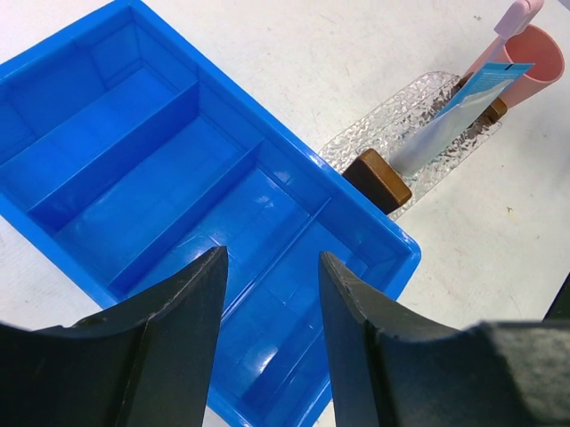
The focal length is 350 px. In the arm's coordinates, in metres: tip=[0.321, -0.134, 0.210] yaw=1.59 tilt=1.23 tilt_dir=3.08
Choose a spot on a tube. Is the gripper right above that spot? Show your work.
Tube: pixel (460, 107)
Going straight down, the gripper lands at: (233, 301)
Gap right in the picture ≈ 0.154 m
Gap up in the picture ≈ 0.137 m
Picture right, in the arm's axes = (cos(yaw), sin(yaw)) = (cos(1.59), sin(1.59)) = (-0.019, 1.000)
Picture up, in the arm's axes = (-sin(yaw), cos(yaw)) = (-1.000, -0.019)
Move = gap right · picture right + gap up · picture up = 0.154 · (-0.019, 1.000) + 0.137 · (-1.000, -0.019) = (-0.140, 0.151) m
New position = tip + move = (0.321, -0.134) + (-0.140, 0.151) = (0.181, 0.017) m
Distance to move = √((-0.140)² + 0.151²) = 0.206 m
Lined up (within 0.02 m)? 0.206 ≥ 0.02, so no
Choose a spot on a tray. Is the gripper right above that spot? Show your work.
Tray: pixel (382, 133)
Going straight down, the gripper lands at: (233, 301)
Gap right in the picture ≈ 0.170 m
Gap up in the picture ≈ 0.207 m
Picture right, in the arm's axes = (cos(yaw), sin(yaw)) = (cos(1.59), sin(1.59)) = (-0.019, 1.000)
Picture up, in the arm's axes = (-sin(yaw), cos(yaw)) = (-1.000, -0.019)
Move = gap right · picture right + gap up · picture up = 0.170 · (-0.019, 1.000) + 0.207 · (-1.000, -0.019) = (-0.210, 0.166) m
New position = tip + move = (0.321, -0.134) + (-0.210, 0.166) = (0.111, 0.032) m
Distance to move = √((-0.210)² + 0.166²) = 0.268 m
Lined up (within 0.02 m)? 0.268 ≥ 0.02, so no
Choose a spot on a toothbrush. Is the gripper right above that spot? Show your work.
Toothbrush: pixel (514, 19)
Going straight down, the gripper lands at: (233, 301)
Gap right in the picture ≈ 0.186 m
Gap up in the picture ≈ 0.198 m
Picture right, in the arm's axes = (cos(yaw), sin(yaw)) = (cos(1.59), sin(1.59)) = (-0.019, 1.000)
Picture up, in the arm's axes = (-sin(yaw), cos(yaw)) = (-1.000, -0.019)
Move = gap right · picture right + gap up · picture up = 0.186 · (-0.019, 1.000) + 0.198 · (-1.000, -0.019) = (-0.202, 0.182) m
New position = tip + move = (0.321, -0.134) + (-0.202, 0.182) = (0.119, 0.048) m
Distance to move = √((-0.202)² + 0.182²) = 0.272 m
Lined up (within 0.02 m)? 0.272 ≥ 0.02, so no
